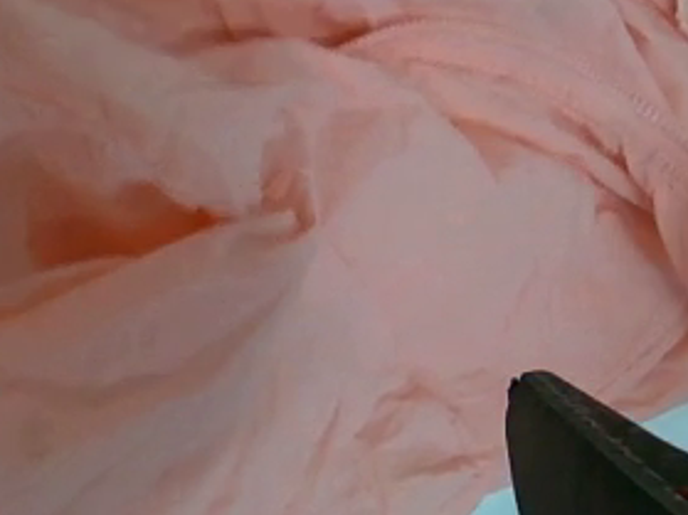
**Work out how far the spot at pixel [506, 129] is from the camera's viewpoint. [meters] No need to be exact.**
About 0.33 m.

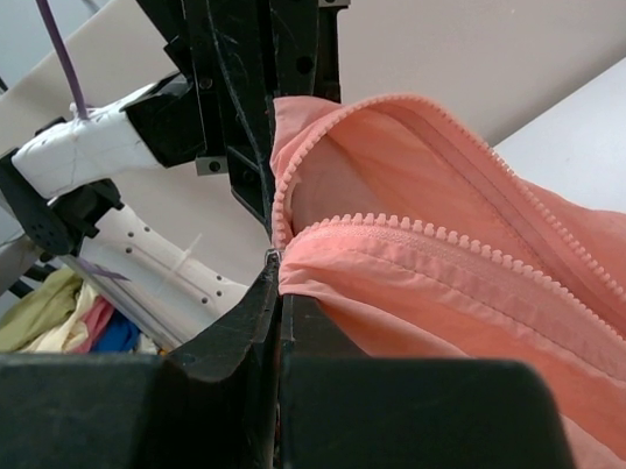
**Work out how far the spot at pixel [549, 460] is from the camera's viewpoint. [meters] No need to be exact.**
About 0.03 m.

